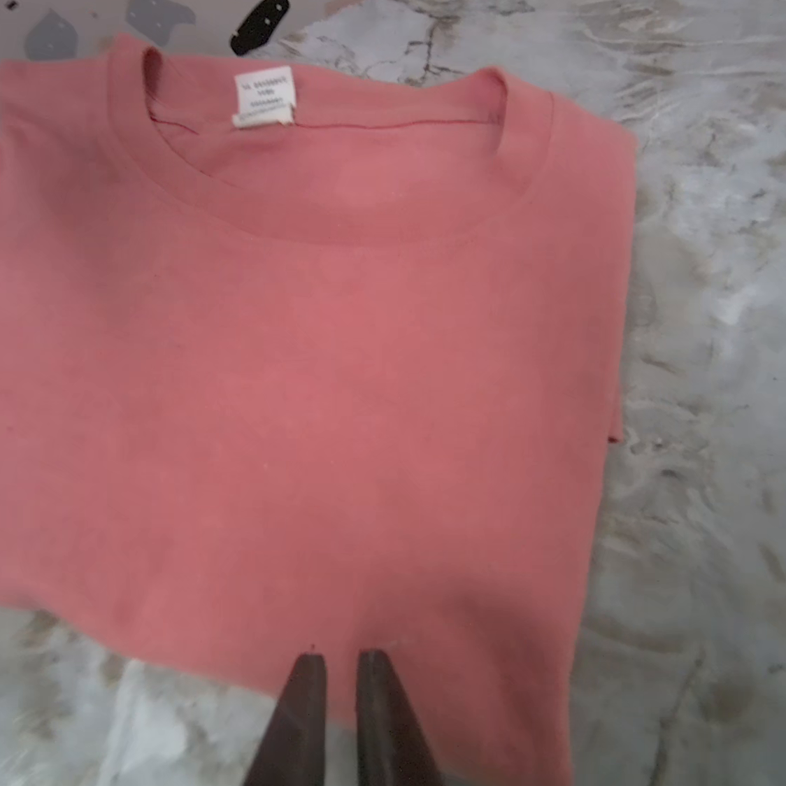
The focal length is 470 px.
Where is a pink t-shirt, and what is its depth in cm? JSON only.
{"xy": [229, 408], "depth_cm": 15.6}
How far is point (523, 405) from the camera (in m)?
0.153
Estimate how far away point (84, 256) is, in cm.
18.3
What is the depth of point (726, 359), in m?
0.167
